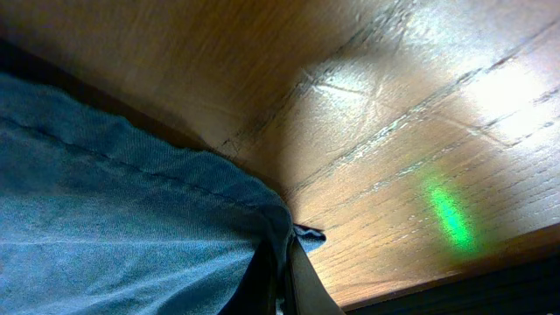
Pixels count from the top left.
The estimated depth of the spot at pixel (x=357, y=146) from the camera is 6.4 cm.
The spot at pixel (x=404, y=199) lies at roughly 8.3 cm from the camera.
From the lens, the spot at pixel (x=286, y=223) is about 8.3 cm away.
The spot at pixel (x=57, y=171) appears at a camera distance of 6.0 cm.
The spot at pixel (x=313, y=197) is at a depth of 7.9 cm.
